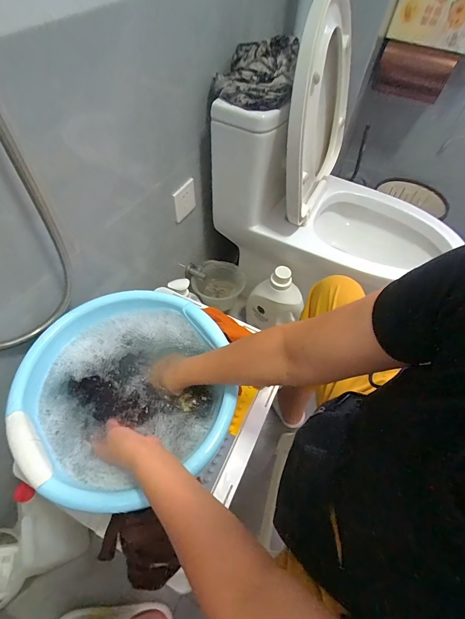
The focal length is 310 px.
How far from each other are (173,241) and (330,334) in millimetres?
759

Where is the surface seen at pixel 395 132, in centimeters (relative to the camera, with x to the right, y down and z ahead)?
(57.6, -63.3, 108.7)

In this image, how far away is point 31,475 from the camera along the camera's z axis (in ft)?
1.374

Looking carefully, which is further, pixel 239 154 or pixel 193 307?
pixel 239 154

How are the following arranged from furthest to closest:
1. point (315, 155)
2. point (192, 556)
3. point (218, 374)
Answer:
point (315, 155)
point (218, 374)
point (192, 556)

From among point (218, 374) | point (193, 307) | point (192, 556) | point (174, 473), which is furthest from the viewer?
point (193, 307)

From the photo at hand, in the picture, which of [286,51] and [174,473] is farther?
[286,51]

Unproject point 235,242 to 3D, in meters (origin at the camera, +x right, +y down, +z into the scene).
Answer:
(0.006, -0.224, 1.015)

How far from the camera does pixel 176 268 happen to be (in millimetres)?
1016

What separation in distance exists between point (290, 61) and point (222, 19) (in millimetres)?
211

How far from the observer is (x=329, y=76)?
2.250ft

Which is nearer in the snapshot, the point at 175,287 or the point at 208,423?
the point at 208,423

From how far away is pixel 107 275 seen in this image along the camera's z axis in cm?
76.8

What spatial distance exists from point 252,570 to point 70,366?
418 millimetres

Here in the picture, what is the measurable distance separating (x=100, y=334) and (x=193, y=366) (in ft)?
0.704

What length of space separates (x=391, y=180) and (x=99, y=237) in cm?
112.9

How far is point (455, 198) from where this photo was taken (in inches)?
48.72

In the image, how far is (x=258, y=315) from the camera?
3.445 feet

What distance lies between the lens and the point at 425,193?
121.8 centimetres

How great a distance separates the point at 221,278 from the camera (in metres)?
1.098

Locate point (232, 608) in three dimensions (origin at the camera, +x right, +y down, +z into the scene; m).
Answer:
(-0.001, 0.250, 0.270)

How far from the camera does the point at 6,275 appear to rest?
1.554 feet

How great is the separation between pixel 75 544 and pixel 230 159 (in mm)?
922
